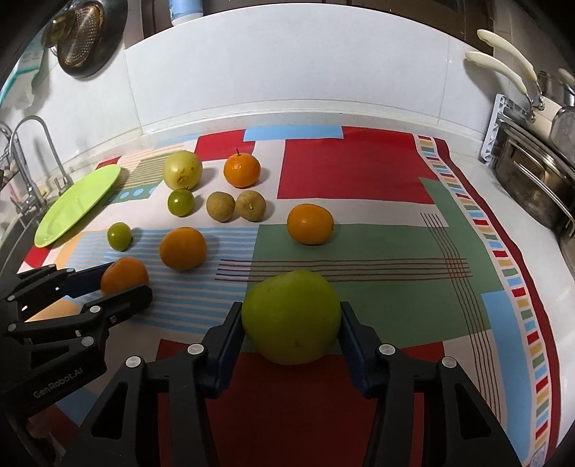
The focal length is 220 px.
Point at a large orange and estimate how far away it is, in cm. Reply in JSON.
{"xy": [310, 222], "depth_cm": 15.9}
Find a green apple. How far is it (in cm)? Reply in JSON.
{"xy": [290, 313], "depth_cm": 8.8}
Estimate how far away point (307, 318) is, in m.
0.088
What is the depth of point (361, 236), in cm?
18.0
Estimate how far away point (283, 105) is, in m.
0.319
